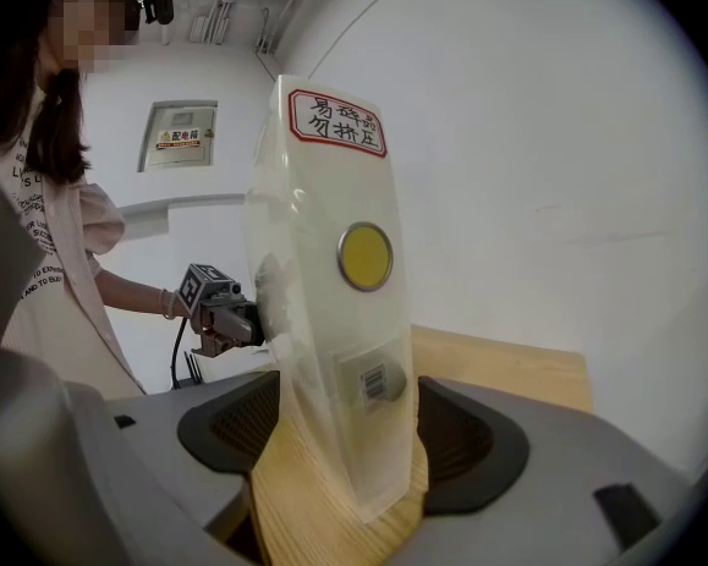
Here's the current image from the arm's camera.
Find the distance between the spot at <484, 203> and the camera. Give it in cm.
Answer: 35.3cm
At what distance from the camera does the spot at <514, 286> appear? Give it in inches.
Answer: 13.3in
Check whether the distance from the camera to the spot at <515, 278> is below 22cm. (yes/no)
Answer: no
